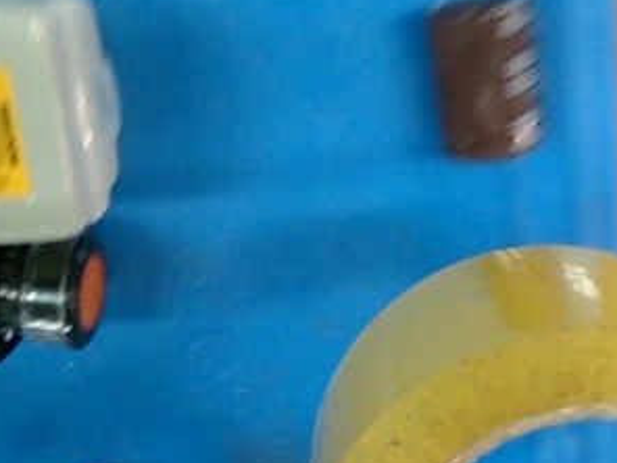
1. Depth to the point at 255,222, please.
Approximately 0.259 meters.
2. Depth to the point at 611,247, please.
Approximately 0.235 meters.
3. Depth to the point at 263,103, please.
Approximately 0.246 meters.
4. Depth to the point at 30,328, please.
Approximately 0.235 meters.
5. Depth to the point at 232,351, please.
Approximately 0.275 meters.
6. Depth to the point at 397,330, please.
Approximately 0.138 meters.
